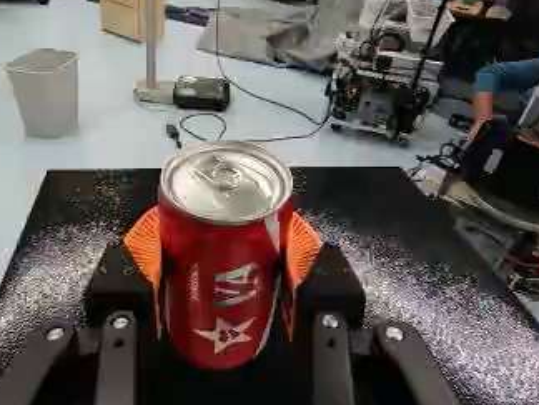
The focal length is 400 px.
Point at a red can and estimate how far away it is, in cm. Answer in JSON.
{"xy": [225, 204], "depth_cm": 18.0}
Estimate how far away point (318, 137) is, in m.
2.36
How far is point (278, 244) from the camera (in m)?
0.19
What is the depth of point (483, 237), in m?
1.40
